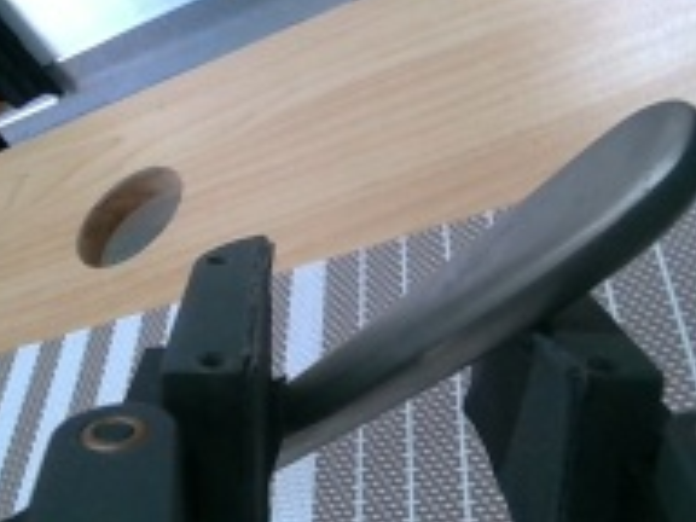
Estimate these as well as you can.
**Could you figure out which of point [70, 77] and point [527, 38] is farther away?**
point [70, 77]

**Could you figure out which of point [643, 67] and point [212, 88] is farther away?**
point [212, 88]

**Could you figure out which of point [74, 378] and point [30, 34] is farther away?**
point [30, 34]

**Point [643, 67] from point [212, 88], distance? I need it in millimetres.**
175

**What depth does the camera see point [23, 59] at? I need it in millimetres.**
1873

